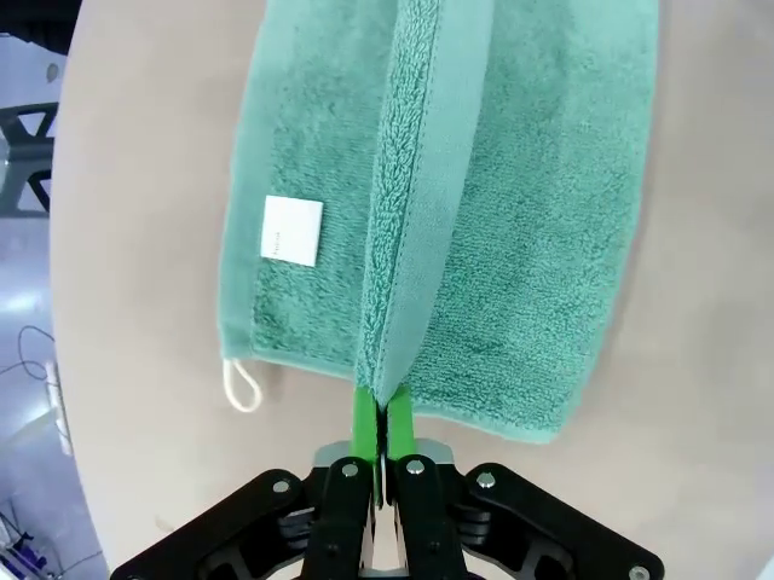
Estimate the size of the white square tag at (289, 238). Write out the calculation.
Real size ≈ 3.0 cm
Edges: (287, 261), (294, 199)
Size in pixels = √((294 - 287)² + (261 - 199)²) = 62 px
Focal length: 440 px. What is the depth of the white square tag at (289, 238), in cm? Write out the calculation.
Distance from the camera = focal length × real size / size in pixels = 440 × 3.0 / 62 = 21.3 cm
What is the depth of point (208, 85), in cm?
19.8
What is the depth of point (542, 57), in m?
0.165
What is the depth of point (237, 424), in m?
0.245
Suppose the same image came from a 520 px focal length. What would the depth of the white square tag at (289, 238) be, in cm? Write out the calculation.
Distance from the camera = focal length × real size / size in pixels = 520 × 3.0 / 62 = 25.2 cm
